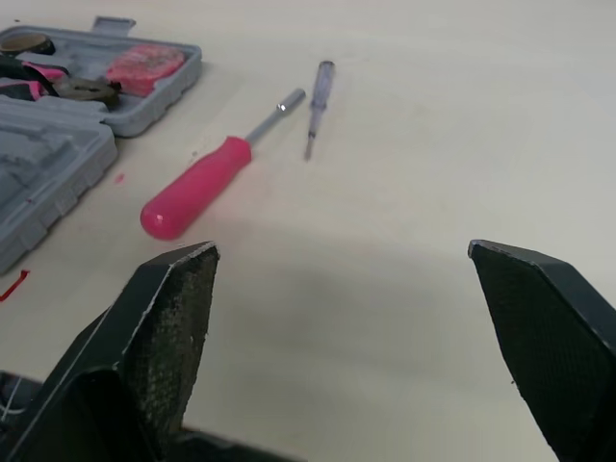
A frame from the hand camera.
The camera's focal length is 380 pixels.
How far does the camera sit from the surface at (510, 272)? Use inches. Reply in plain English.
The distance between the lens and the surface at (510, 272) is 3.2 inches.
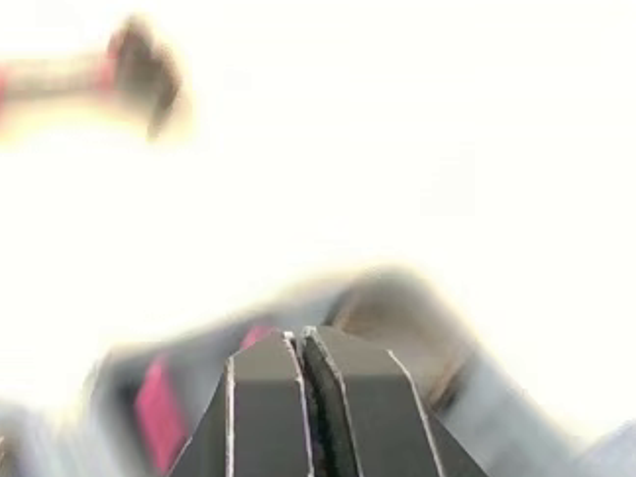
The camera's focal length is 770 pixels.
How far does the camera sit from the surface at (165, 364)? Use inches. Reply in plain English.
The distance between the lens and the surface at (165, 364) is 7.6 inches.
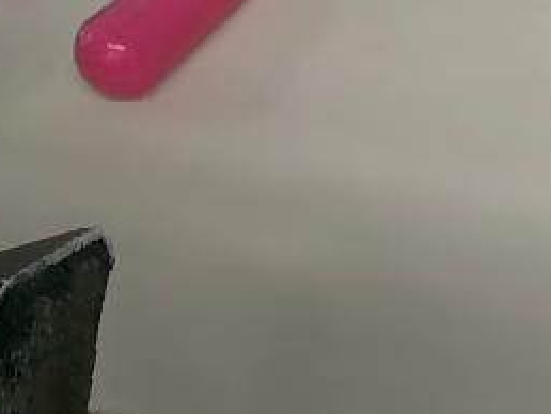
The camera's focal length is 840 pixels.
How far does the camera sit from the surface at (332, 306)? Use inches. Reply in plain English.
The distance between the lens and the surface at (332, 306) is 7.4 inches.
